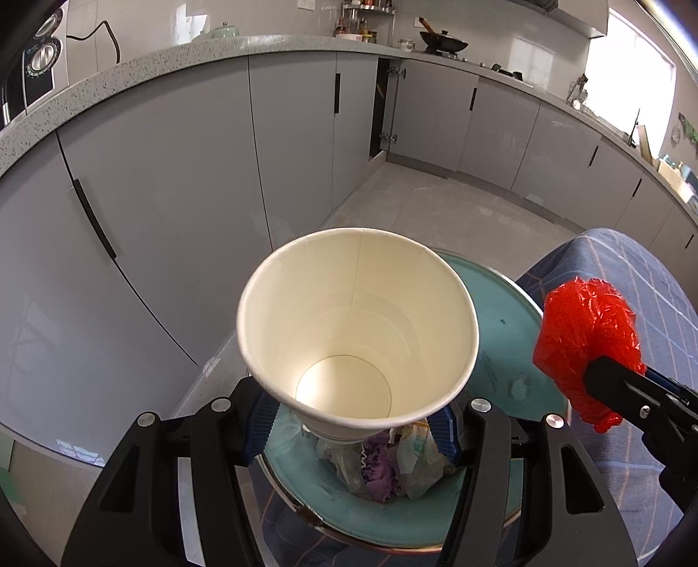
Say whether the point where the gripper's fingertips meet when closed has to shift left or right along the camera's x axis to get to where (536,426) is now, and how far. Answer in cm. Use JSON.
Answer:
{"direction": "right", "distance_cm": 6.1}

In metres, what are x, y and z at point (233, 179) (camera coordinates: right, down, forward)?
(-0.257, -0.238, 0.524)

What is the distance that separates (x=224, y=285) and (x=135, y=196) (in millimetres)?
361

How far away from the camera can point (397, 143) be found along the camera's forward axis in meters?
1.553

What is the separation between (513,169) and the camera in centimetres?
133.5

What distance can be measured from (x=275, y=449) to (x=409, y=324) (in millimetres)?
106

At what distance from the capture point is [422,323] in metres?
0.101

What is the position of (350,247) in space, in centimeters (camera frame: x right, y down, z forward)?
(0.0, -1.4, 9.9)

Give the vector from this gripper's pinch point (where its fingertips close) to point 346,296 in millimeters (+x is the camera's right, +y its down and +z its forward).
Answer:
(-1, -31, -19)

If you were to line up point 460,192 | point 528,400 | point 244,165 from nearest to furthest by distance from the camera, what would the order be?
point 528,400
point 244,165
point 460,192

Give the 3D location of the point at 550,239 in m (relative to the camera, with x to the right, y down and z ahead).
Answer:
(1.268, -0.300, 1.328)

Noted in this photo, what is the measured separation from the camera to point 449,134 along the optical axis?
136.4 cm

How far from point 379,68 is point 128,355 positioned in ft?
5.836

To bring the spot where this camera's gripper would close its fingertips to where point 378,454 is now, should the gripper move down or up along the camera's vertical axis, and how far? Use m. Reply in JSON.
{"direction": "down", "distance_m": 0.120}

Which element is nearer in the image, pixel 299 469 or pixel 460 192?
pixel 299 469

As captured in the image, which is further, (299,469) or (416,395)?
(299,469)

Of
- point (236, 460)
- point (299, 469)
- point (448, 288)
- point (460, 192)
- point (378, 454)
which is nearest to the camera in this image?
point (236, 460)

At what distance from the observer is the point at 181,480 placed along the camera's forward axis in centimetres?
47.9

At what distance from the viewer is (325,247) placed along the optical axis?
0.097 m

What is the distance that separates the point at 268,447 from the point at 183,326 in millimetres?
538

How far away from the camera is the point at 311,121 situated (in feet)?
2.276

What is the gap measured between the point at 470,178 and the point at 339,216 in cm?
95.2

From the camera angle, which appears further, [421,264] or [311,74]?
[311,74]

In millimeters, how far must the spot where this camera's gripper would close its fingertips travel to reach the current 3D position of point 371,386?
20

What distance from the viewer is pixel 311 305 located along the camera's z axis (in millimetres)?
106

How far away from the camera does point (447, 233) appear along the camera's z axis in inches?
48.86

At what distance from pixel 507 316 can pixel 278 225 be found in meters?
0.714
